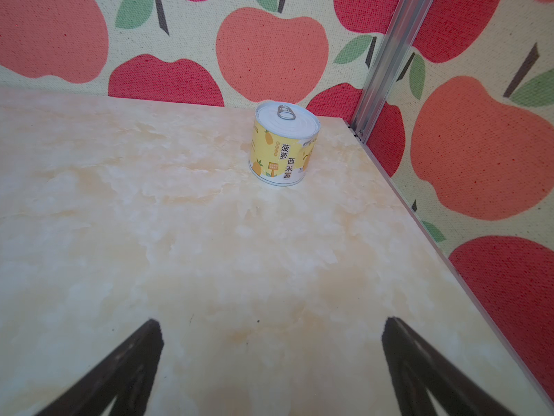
Which is at a greater distance from the camera, pixel (459, 230) or pixel (220, 224)? Answer: Pixel (459, 230)
Can you tell how far pixel (12, 213) is from the camera? Answer: Approximately 191 mm
From this vantage point, how far off is pixel (252, 344)? Answer: Approximately 165 mm
pixel (235, 105) or pixel (330, 321) nearer to camera Answer: Pixel (330, 321)
Pixel (18, 185): less than 500 mm from camera? Answer yes or no. Answer: Yes
